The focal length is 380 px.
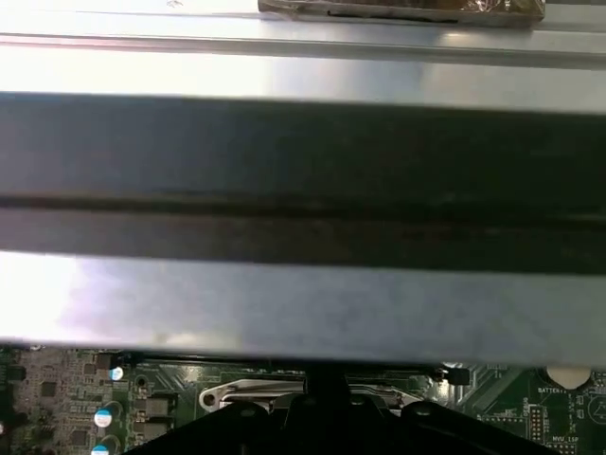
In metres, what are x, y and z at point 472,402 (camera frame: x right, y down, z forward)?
(0.079, 0.078, 0.170)

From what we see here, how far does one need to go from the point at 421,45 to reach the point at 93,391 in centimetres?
24.6

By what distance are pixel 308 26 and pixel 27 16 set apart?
161 mm

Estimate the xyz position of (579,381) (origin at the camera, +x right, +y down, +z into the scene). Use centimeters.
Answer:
(12.3, 6.6, 16.5)

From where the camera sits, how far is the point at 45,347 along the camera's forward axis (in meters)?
0.172

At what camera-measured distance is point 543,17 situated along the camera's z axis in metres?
0.207

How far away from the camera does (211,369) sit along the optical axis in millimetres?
171

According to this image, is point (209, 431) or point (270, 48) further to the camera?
point (270, 48)

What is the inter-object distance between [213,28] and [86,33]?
72mm

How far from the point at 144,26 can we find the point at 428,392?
9.64 inches

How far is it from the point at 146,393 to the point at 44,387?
4.7 centimetres

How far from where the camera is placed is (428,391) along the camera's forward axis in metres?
0.170

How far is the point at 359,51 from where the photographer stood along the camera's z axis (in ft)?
0.691

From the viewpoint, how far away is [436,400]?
0.170 metres

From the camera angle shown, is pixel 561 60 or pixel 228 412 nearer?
pixel 228 412

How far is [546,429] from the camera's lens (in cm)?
16.9

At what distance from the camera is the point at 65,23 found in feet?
0.699

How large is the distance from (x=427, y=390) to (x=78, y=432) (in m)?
0.160

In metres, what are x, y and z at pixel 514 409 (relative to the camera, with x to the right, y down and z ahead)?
(0.098, 0.081, 0.170)

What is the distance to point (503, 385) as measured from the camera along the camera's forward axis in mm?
170

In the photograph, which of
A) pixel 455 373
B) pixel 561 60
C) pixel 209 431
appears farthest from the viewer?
pixel 561 60

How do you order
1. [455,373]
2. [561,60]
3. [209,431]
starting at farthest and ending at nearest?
[561,60], [455,373], [209,431]

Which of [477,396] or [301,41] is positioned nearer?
[477,396]
